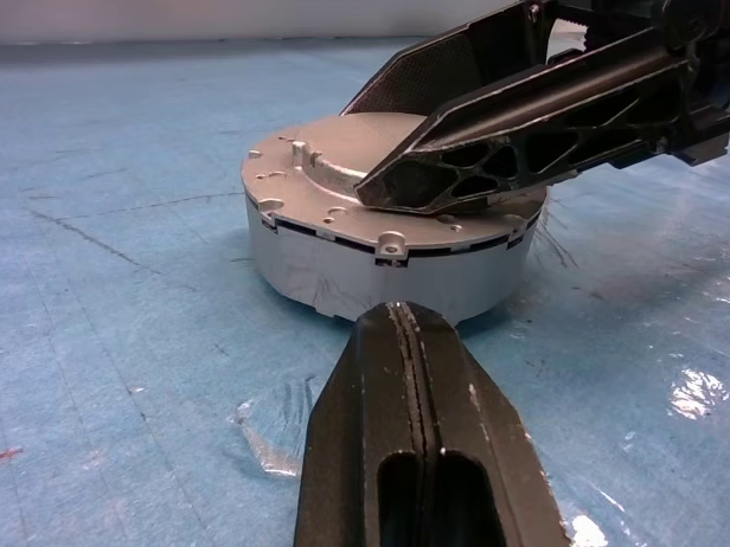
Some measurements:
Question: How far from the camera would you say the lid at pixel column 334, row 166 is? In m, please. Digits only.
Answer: 0.13

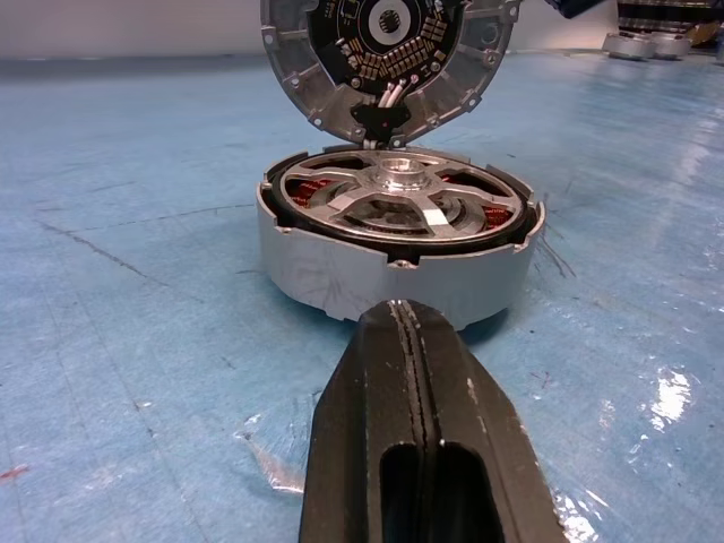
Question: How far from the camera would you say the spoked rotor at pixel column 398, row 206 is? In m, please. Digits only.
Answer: 0.14

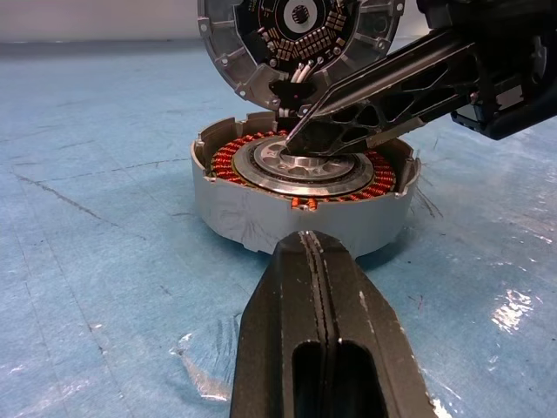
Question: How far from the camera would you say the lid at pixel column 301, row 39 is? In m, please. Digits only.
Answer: 0.16

